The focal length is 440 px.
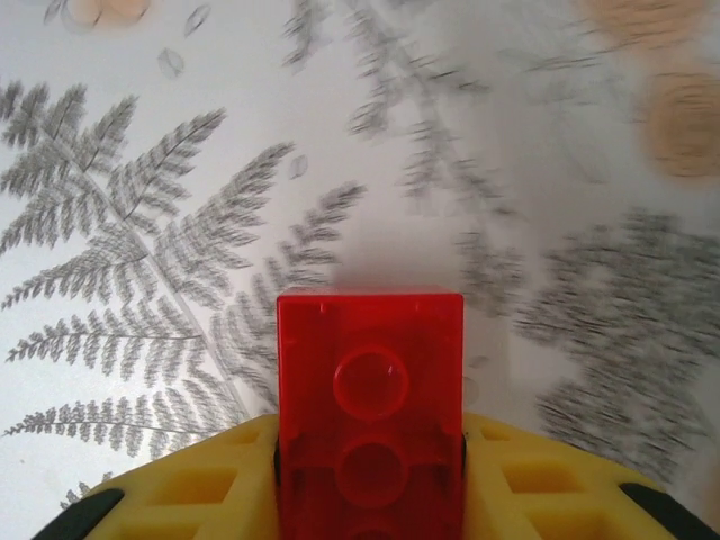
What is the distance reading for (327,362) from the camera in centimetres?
7.7

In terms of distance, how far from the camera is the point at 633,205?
11.1 cm

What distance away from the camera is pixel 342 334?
7.7cm

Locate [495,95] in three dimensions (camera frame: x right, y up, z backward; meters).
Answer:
(0.033, 0.043, -0.109)

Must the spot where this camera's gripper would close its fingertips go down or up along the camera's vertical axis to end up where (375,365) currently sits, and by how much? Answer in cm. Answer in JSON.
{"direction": "up", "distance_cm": 1.9}

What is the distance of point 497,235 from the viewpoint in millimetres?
109

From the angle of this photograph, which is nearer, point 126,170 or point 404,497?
point 404,497

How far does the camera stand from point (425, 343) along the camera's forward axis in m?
0.08

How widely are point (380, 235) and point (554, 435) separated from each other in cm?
6.7

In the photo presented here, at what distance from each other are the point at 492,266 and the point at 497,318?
1.3cm

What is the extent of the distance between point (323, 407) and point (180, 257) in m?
0.05

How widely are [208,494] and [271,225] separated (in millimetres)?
59

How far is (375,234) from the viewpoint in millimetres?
108

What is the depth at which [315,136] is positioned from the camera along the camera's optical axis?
4.19 inches

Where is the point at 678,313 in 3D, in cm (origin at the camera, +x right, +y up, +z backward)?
(8.2, -1.1, -11.2)

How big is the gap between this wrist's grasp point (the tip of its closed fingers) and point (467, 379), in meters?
0.03

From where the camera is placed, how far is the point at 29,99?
10.3 cm

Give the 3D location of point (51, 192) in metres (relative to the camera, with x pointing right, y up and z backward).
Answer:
(-0.074, 0.018, -0.103)

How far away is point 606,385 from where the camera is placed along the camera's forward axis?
11.2cm

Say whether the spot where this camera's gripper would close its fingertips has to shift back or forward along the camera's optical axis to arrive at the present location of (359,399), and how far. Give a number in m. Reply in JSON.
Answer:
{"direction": "back", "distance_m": 0.018}

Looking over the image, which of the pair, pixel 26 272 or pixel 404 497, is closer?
pixel 404 497

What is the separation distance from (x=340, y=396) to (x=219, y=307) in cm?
4.6

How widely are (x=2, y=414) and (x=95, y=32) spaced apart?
9.4 cm

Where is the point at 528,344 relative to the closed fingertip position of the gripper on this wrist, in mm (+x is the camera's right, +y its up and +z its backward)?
(40, 17, -17)

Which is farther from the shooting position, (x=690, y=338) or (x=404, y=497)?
(x=690, y=338)
